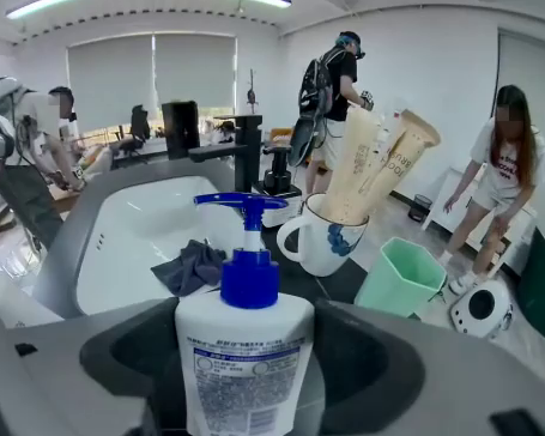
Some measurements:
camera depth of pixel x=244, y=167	37.3 cm
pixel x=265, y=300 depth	7.8 cm
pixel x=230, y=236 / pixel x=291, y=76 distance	415.5 cm
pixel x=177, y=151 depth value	270.0 cm
